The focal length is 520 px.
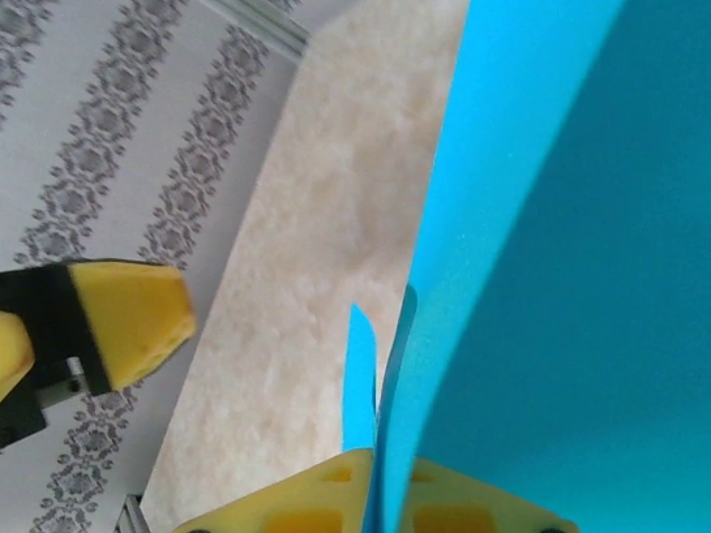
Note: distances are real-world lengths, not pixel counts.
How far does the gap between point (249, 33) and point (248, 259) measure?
0.38m

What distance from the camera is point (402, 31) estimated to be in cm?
52.5

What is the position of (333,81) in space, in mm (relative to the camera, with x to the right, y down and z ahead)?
(-27, -226, 635)

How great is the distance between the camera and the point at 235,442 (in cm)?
50.9

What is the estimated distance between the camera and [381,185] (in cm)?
45.1

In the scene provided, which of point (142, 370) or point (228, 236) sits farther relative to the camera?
point (228, 236)

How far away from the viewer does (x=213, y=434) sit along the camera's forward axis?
0.56 m

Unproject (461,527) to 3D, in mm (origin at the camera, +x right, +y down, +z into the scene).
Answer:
(15, 37, 70)

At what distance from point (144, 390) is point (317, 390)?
1.369 ft

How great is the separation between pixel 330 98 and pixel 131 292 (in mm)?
467

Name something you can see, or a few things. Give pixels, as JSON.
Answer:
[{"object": "paper", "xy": [579, 227]}]

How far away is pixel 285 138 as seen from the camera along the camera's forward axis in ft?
2.32

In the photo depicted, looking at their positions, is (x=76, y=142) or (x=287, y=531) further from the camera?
(x=76, y=142)

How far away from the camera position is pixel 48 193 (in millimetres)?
665

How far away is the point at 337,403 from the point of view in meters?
0.39

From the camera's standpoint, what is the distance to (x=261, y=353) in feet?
1.74

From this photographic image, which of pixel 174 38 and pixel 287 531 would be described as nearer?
pixel 287 531

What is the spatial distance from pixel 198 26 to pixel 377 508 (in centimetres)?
82.6
